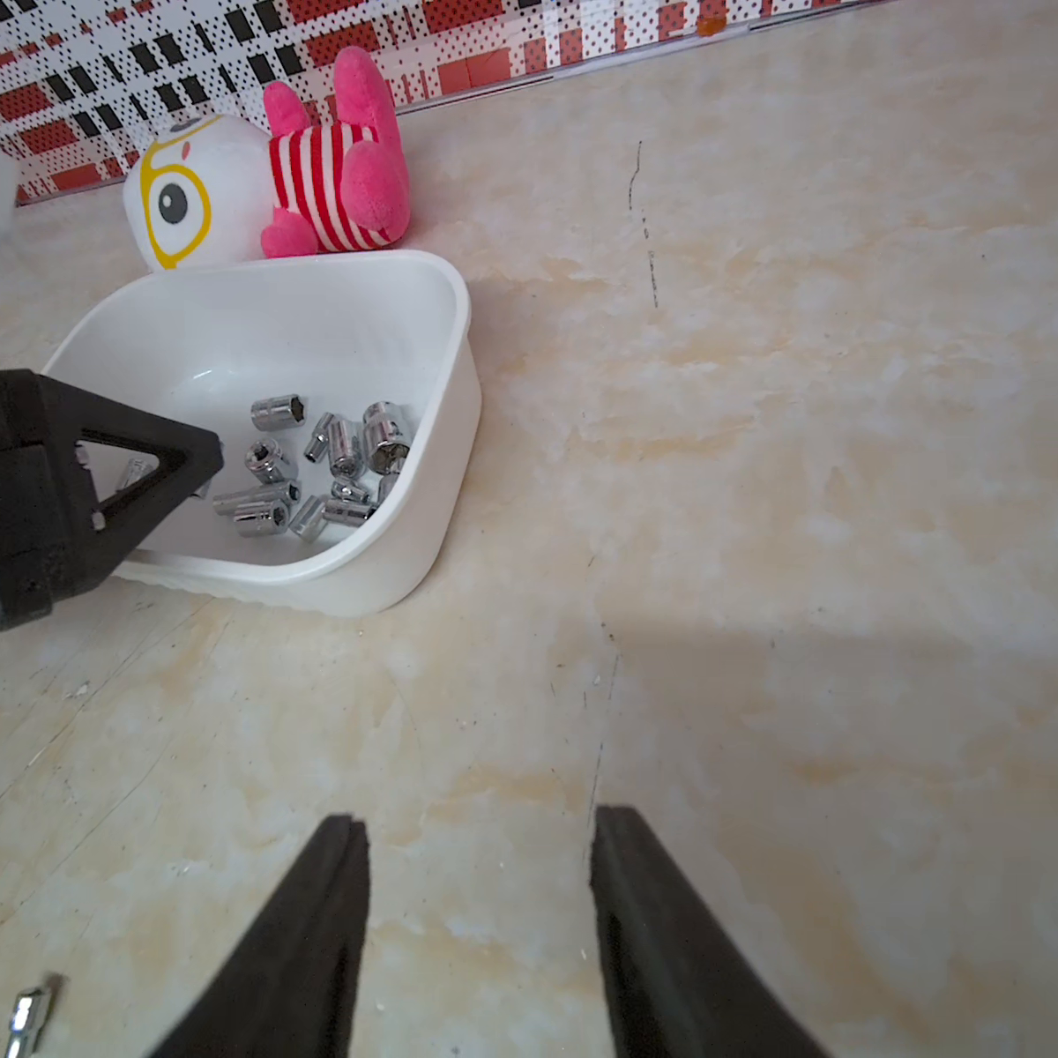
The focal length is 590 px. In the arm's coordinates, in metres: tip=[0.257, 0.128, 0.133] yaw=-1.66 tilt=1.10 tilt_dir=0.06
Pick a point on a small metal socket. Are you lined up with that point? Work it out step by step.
Small metal socket: at (275, 413)
Where the gripper would land if lowered straight down: (580, 918)
Gap right in the image: about -0.146 m
Gap up in the image: about 0.227 m
Image right, in the arm's axes = (cos(yaw), sin(yaw)) = (cos(-1.66), sin(-1.66)) = (-0.089, -0.996)
Image up, in the arm's axes = (-sin(yaw), cos(yaw)) = (0.996, -0.089)
Move = gap right * image right + gap up * image up = -0.146 * (-0.089, -0.996) + 0.227 * (0.996, -0.089) = (0.239, 0.125) m
Target = tip + move = (0.257, 0.128) + (0.239, 0.125) = (0.496, 0.253) m
Distance to move = sqrt(0.239^2 + 0.125^2) = 0.270 m
Lined up (within 0.02 m)? 0.270 >= 0.02, so no
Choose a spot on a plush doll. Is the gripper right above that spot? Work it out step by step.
Plush doll: at (234, 192)
Where the gripper would land if lowered straight down: (580, 918)
Gap right in the image: about -0.167 m
Gap up in the image: about 0.354 m
Image right, in the arm's axes = (cos(yaw), sin(yaw)) = (cos(-1.66), sin(-1.66)) = (-0.089, -0.996)
Image up, in the arm's axes = (-sin(yaw), cos(yaw)) = (0.996, -0.089)
Move = gap right * image right + gap up * image up = -0.167 * (-0.089, -0.996) + 0.354 * (0.996, -0.089) = (0.367, 0.135) m
Target = tip + move = (0.257, 0.128) + (0.367, 0.135) = (0.624, 0.263) m
Distance to move = sqrt(0.367^2 + 0.135^2) = 0.391 m
Lined up (within 0.02 m)? 0.391 >= 0.02, so no
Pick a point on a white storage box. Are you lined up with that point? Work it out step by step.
White storage box: at (339, 328)
Where the gripper would land if lowered straight down: (580, 918)
Gap right in the image: about -0.100 m
Gap up in the image: about 0.256 m
Image right, in the arm's axes = (cos(yaw), sin(yaw)) = (cos(-1.66), sin(-1.66)) = (-0.089, -0.996)
Image up, in the arm's axes = (-sin(yaw), cos(yaw)) = (0.996, -0.089)
Move = gap right * image right + gap up * image up = -0.100 * (-0.089, -0.996) + 0.256 * (0.996, -0.089) = (0.264, 0.077) m
Target = tip + move = (0.257, 0.128) + (0.264, 0.077) = (0.521, 0.205) m
Distance to move = sqrt(0.264^2 + 0.077^2) = 0.275 m
Lined up (within 0.02 m)? 0.275 >= 0.02, so no
